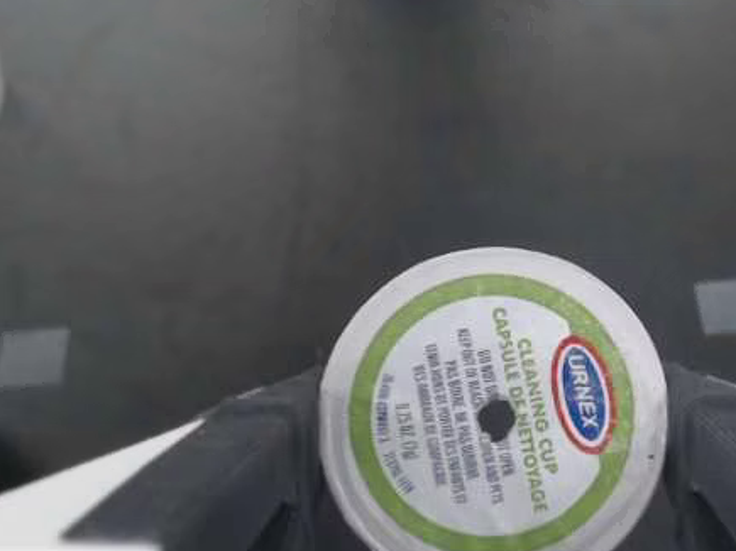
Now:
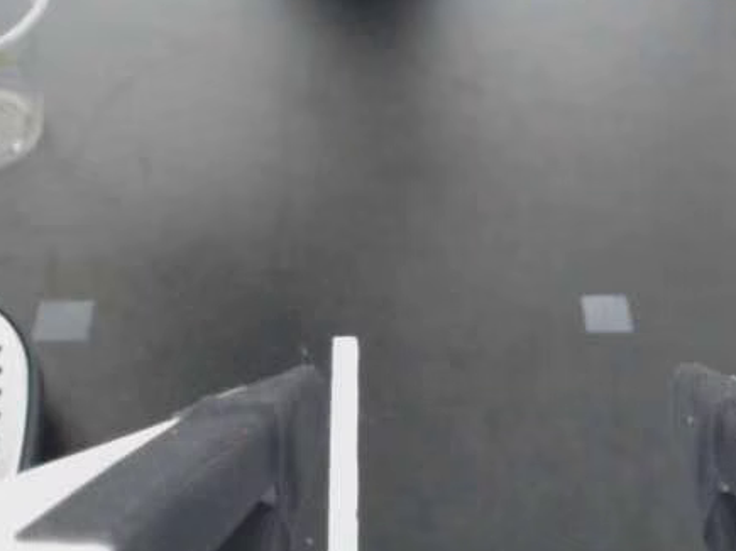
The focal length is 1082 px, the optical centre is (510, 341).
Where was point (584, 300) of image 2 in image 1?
[699, 289]
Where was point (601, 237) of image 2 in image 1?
[717, 199]
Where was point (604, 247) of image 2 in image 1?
[722, 213]
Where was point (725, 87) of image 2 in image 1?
out of view
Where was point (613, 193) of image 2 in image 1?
[731, 136]
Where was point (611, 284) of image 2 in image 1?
[733, 266]
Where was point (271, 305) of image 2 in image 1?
[289, 320]
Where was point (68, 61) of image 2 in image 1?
[36, 6]
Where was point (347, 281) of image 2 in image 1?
[386, 281]
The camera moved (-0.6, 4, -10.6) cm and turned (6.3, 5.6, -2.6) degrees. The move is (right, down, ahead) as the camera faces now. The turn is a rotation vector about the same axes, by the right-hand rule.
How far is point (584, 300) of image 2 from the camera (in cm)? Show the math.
In image 1: (699, 289)
Lens distortion: small
With the camera's turn undone = (699, 289) rotated by (-6.3, -5.6, 2.6) degrees = (591, 414)
Parallax in y = 414 - 300 = 114 px
Pixels from centre = 414 - 341 = 73 px
Depth = (focal length × move down - pixels from centre × move ahead) / parallax = (1082 × 4 - 73 × (-10.6)) / 114 = (4328 - (-773.8)) / 114 = 5101.8 / 114 = 44.8 cm
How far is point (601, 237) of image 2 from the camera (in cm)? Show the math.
In image 1: (717, 199)
Lens distortion: small
With the camera's turn undone = (717, 199) rotated by (-6.3, -5.6, 2.6) degrees = (611, 327)
Parallax in y = 327 - 237 = 90 px
Pixels from centre = 327 - 341 = -14 px
Depth = (focal length × move down - pixels from centre × move ahead) / parallax = (1082 × 4 - (-14) × (-10.6)) / 90 = (4328 - 148.4) / 90 = 4179.6 / 90 = 46.4 cm
